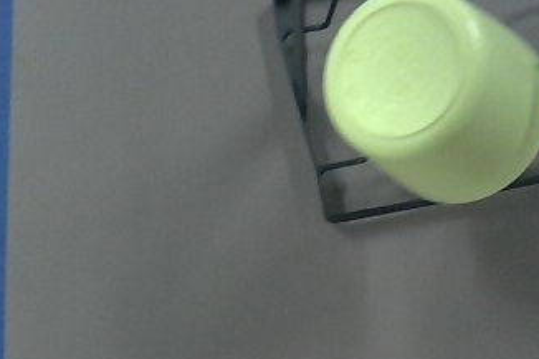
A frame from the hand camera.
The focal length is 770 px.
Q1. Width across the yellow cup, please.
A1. The breadth of the yellow cup is about 0.062 m.

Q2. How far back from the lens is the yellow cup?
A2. The depth of the yellow cup is 0.248 m.

